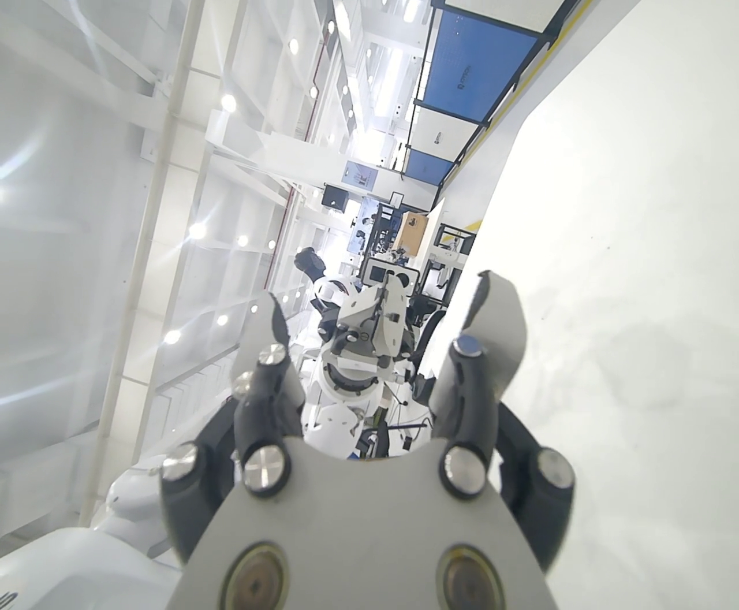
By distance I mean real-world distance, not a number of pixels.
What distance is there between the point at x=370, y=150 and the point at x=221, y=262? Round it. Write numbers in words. three hundred seventy-three centimetres
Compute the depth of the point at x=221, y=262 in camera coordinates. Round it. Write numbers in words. four hundred forty-eight centimetres
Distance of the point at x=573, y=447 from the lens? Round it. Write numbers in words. twenty-one centimetres
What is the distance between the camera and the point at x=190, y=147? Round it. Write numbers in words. three hundred twenty-nine centimetres
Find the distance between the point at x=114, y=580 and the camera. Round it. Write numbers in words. twenty-seven centimetres
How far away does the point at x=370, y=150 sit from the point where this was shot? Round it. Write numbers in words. five hundred fifty centimetres
